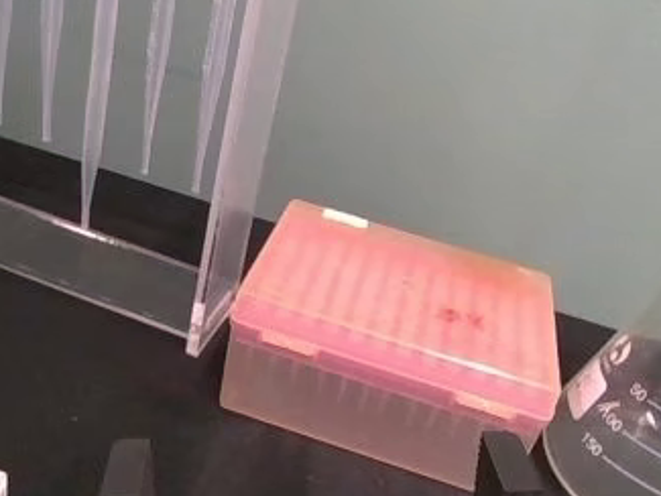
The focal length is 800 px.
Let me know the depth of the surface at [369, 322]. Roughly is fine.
29 centimetres
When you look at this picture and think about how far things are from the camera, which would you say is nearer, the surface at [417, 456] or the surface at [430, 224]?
The surface at [417, 456]
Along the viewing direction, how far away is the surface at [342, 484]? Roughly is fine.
29 centimetres
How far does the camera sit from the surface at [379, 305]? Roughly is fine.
30 centimetres
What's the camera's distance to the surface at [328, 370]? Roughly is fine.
29 centimetres
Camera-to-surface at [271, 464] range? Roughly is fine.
30 centimetres
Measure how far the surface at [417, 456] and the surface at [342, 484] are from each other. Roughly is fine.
3 centimetres
